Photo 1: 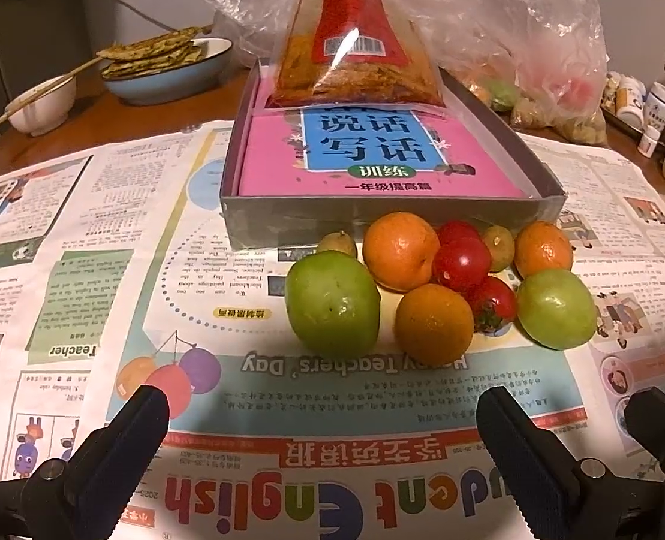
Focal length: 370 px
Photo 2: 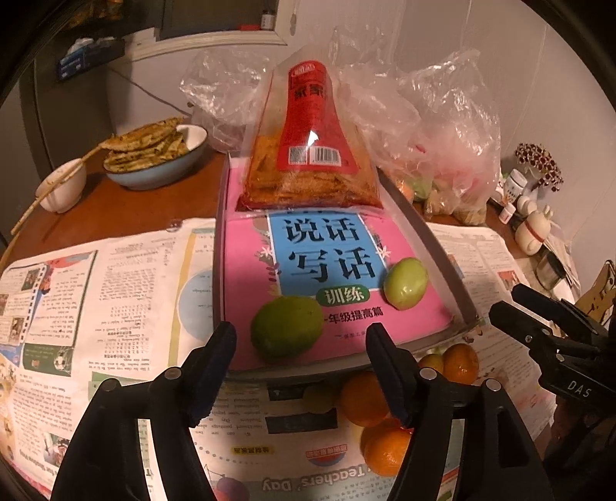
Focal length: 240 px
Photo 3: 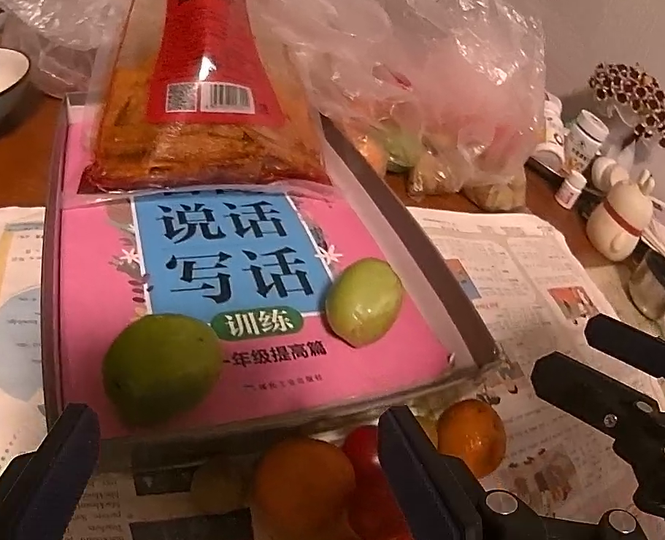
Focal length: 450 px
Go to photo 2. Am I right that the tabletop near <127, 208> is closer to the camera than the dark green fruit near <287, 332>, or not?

No.

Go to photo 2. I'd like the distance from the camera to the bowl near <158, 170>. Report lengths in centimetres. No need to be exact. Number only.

26

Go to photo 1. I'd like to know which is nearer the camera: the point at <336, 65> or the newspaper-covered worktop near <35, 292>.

newspaper-covered worktop near <35, 292>

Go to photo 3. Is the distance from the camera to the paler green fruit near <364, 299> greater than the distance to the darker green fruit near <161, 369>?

Yes.

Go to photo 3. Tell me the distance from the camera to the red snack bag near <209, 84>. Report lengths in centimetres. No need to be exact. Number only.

27

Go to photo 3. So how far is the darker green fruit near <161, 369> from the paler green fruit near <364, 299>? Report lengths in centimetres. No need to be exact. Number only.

11

